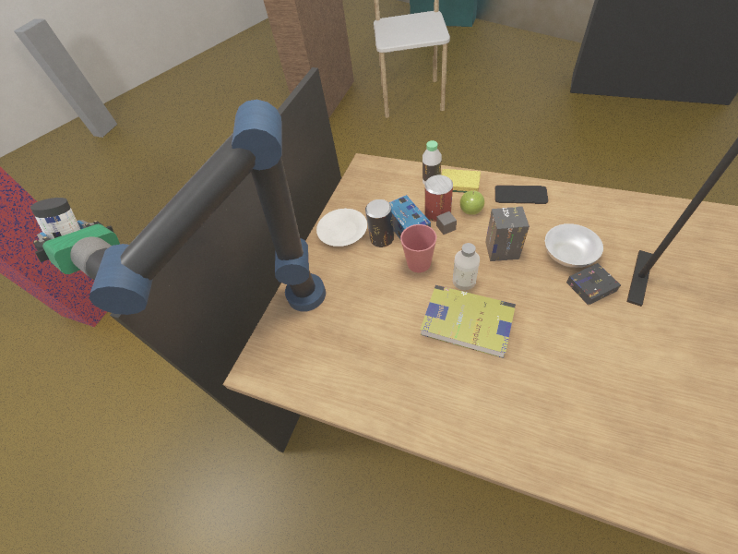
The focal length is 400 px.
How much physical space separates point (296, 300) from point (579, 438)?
2.178 ft

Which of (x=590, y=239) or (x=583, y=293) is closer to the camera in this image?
(x=583, y=293)

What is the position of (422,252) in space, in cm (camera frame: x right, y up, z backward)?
(12.5, 5.8, -94.2)

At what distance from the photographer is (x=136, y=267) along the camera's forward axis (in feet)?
1.974

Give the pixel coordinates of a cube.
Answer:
[446, 222]

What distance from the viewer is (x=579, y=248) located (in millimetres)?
1009

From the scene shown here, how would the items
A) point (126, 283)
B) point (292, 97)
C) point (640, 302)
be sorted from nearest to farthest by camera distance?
point (126, 283) < point (640, 302) < point (292, 97)

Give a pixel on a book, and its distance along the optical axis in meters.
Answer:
(469, 320), 0.902 meters

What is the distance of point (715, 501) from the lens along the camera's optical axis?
67.8cm

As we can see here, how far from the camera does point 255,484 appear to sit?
4.840ft

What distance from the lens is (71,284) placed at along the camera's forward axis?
71.70 inches

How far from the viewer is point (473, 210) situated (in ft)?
3.558

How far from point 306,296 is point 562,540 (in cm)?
114.3

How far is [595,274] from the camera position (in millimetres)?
933

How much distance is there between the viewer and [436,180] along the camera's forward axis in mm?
1061

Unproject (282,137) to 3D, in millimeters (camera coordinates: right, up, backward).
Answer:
(-229, 371, -1062)

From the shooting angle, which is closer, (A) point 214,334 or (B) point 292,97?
(A) point 214,334

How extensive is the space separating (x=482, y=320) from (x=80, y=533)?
1.632 m

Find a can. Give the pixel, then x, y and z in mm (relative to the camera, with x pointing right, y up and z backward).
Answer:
(437, 196), at (179, 210, -1041)

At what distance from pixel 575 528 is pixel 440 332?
94.1cm
